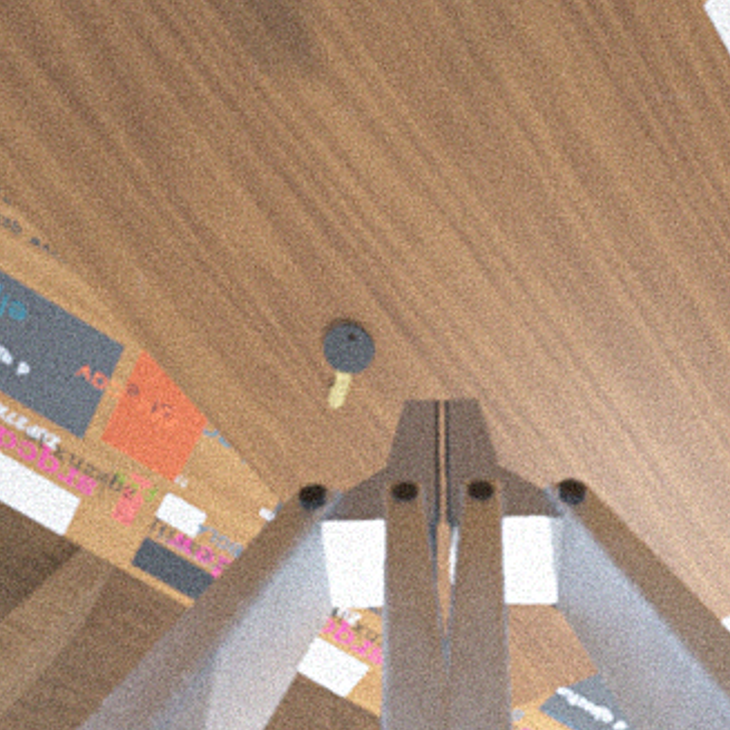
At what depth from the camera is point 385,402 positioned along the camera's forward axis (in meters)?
0.233

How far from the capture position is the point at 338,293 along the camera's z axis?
0.219m

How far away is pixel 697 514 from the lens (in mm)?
212

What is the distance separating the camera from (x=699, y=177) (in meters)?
0.162

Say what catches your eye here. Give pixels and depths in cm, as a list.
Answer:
- key (347,358): 22.5 cm

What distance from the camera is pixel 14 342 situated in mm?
274

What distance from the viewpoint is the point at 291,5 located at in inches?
7.11

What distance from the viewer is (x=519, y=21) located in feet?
0.527

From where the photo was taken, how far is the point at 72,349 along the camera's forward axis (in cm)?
26.7
